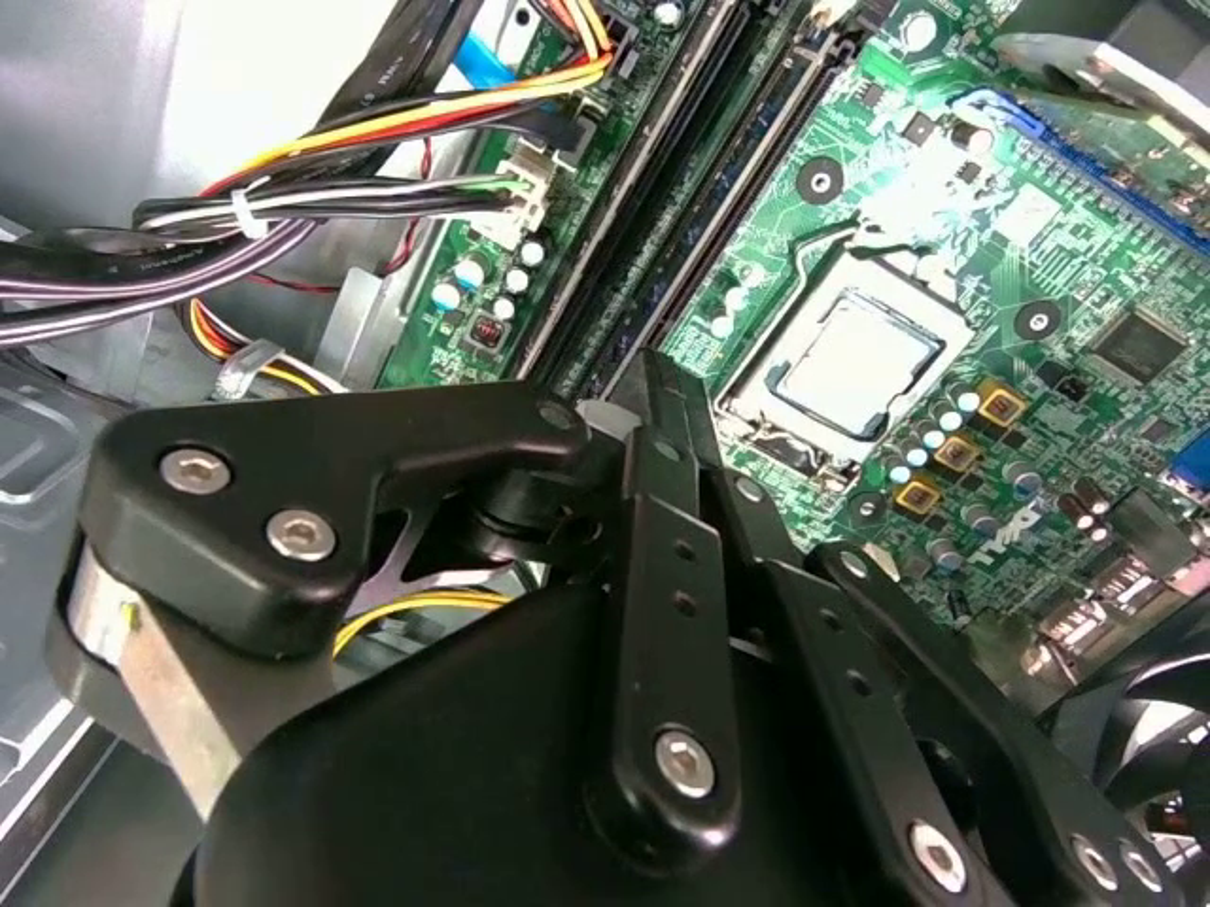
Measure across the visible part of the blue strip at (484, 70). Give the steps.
Actual span ≈ 1.0 cm
Edges: (462, 48), (500, 86)
Span in pixels = √((500 - 462)² + (86 - 48)²) = 54 px
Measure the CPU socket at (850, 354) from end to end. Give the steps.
Actual span ≈ 5.6 cm
Edges: (781, 431), (917, 282)
Span in pixels = √((917 - 781)² + (431 - 282)²) = 202 px
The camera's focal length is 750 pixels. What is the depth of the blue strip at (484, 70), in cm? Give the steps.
Distance = focal length × actual span / span in pixels = 750 × 1.0 / 54 = 13.9 cm
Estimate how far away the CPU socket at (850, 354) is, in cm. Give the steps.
Distance = focal length × actual span / span in pixels = 750 × 5.6 / 202 = 20.8 cm
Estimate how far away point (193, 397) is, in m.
0.205
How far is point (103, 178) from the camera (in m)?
0.222
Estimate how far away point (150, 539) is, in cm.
6.9
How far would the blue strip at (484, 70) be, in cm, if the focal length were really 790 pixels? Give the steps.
Distance = focal length × actual span / span in pixels = 790 × 1.0 / 54 = 14.6 cm
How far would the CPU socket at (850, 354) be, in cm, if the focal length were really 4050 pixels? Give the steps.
Distance = focal length × actual span / span in pixels = 4050 × 5.6 / 202 = 112.3 cm
